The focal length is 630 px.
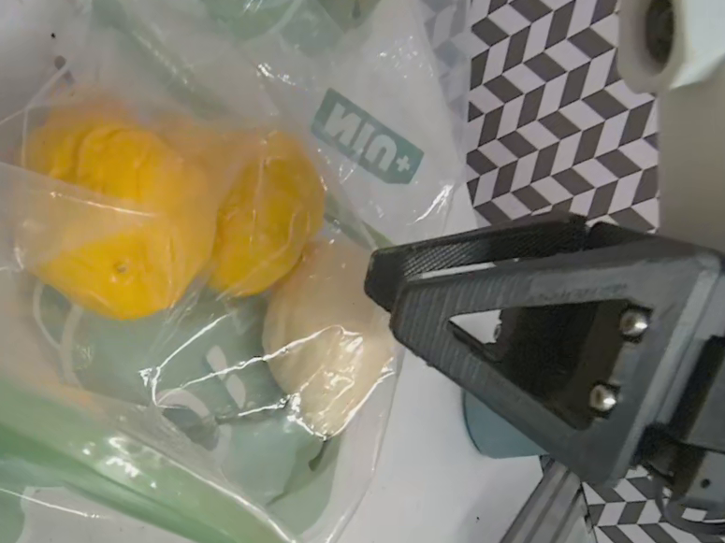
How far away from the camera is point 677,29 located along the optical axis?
0.688 ft

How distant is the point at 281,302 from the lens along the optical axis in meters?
0.296

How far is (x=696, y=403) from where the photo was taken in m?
0.194

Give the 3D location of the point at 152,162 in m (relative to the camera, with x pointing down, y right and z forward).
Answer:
(-0.037, -0.078, 0.232)

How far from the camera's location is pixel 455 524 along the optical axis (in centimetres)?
49.2

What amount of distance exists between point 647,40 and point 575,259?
7.4 centimetres

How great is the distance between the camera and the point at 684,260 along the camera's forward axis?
0.187 meters

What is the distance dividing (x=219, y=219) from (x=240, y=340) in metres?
0.072

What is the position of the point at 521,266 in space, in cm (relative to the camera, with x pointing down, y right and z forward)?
(0.1, 4.2, 19.1)

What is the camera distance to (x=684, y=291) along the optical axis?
0.619ft

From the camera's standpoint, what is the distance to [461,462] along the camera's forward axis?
524 millimetres

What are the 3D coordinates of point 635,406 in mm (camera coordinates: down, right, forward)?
(38, 75, 193)

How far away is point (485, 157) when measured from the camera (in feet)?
2.132

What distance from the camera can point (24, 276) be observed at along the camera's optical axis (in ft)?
0.738
